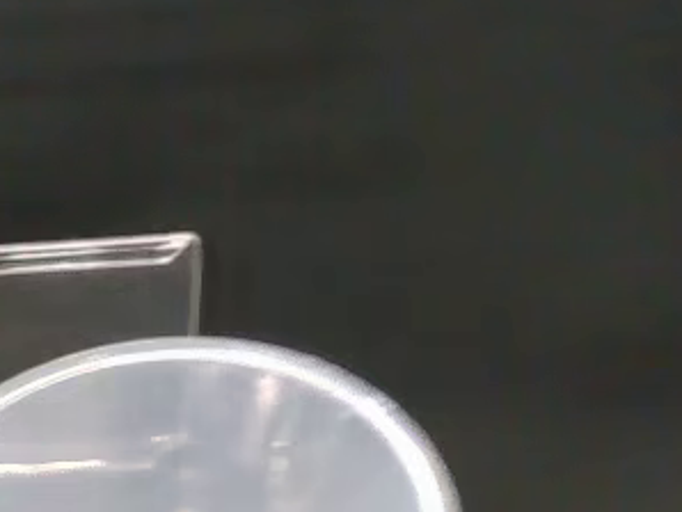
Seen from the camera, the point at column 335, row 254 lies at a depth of 49.1 cm.
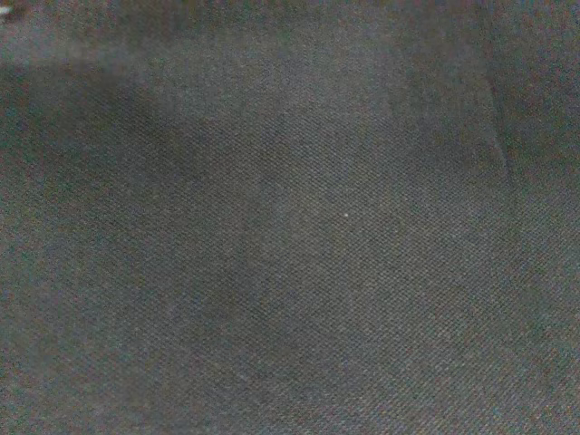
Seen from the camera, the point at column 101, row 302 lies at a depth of 11.1 cm.
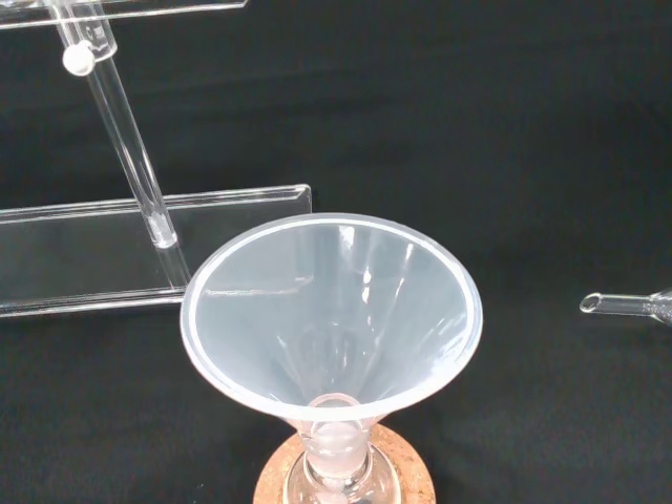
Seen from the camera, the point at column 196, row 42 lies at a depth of 64.6 cm.
